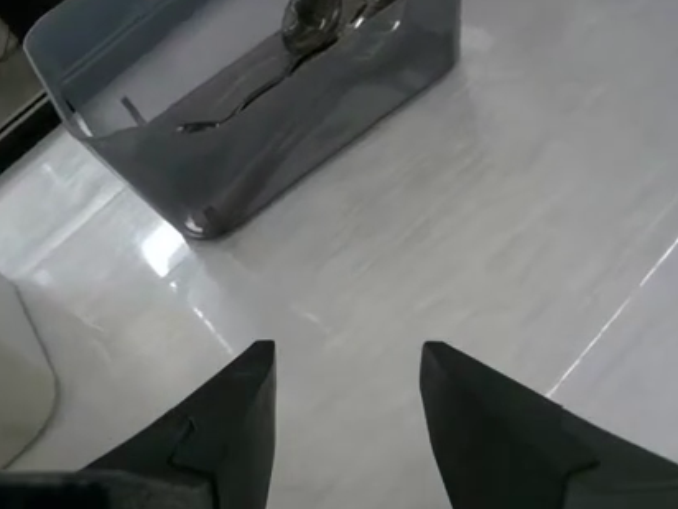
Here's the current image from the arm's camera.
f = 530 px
The distance between the lens and the spot at (402,381) is 8 inches.
Going straight from the spot at (50,201) to the spot at (328,483) covers 10 inches.
A straight line from the spot at (482,43) to the spot at (428,239) would be 5 inches long.
distance from the spot at (402,381) to the spot at (640,427) is roughly 3 inches
